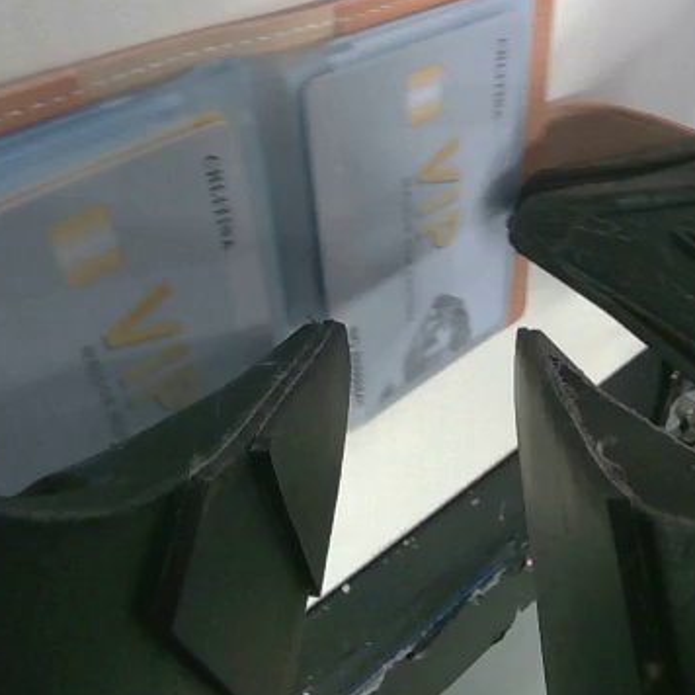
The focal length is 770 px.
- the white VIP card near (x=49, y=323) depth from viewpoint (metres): 0.114
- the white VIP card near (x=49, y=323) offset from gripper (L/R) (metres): left by 0.056
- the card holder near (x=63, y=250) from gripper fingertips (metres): 0.067
